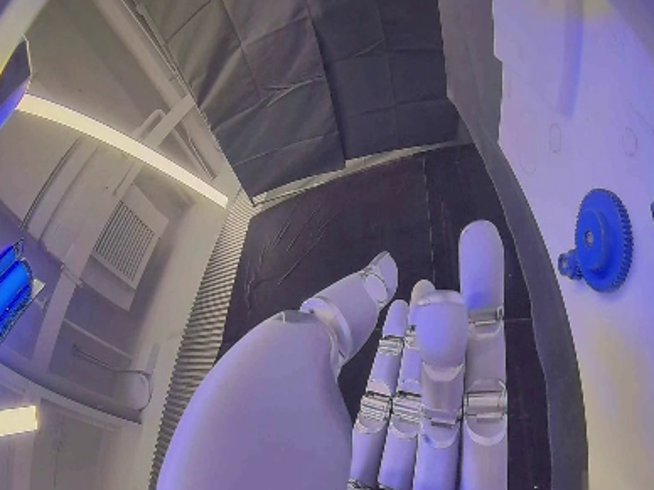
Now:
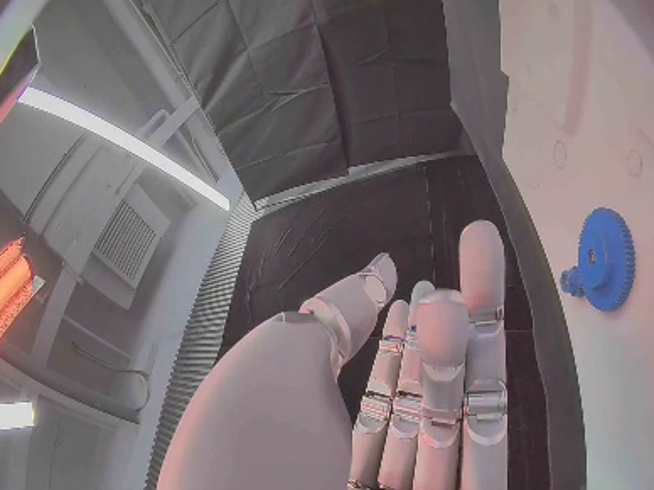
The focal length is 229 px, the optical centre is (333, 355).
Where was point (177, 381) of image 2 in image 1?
[179, 379]
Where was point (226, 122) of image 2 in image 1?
[222, 118]
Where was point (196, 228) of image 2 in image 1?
[194, 226]
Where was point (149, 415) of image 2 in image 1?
[151, 414]
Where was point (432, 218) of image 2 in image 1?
[430, 208]
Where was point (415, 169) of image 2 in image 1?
[412, 159]
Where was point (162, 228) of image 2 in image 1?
[160, 227]
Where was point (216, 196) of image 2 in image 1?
[213, 193]
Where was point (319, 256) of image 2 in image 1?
[317, 250]
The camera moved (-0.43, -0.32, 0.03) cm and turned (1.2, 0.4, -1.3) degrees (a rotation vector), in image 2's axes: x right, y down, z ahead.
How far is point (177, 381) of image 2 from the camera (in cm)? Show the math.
Match in image 1: (179, 379)
Lens distortion: too large to triangulate
Estimated depth ~ 109.9 cm
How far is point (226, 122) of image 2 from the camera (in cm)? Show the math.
Match in image 1: (222, 118)
Lens distortion: too large to triangulate
Estimated depth ~ 87.4 cm
